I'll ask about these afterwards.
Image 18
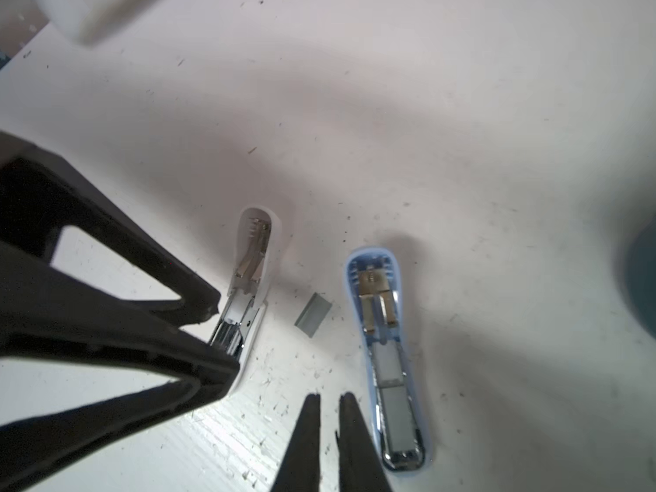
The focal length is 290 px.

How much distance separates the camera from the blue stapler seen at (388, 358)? 158 mm
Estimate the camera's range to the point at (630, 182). 177 mm
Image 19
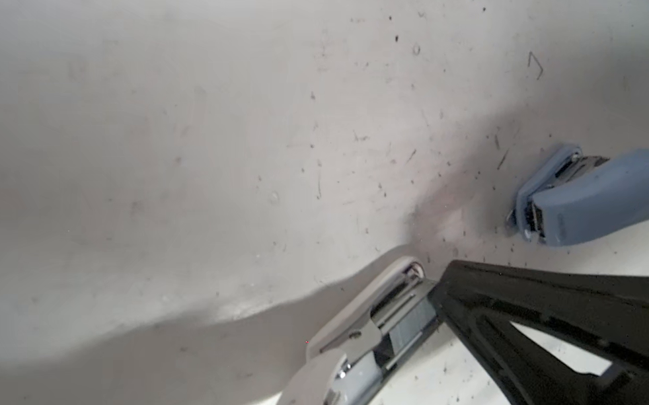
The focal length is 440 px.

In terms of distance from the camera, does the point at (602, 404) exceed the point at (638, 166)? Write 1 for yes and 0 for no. 0
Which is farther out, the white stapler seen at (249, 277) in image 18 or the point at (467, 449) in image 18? the white stapler seen at (249, 277) in image 18
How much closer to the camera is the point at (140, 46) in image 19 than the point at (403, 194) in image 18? 104 mm
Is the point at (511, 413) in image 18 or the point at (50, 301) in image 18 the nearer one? the point at (50, 301) in image 18
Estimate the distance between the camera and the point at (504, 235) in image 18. 182 mm
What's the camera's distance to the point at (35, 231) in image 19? 93 mm
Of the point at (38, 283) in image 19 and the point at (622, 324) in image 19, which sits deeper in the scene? the point at (622, 324) in image 19
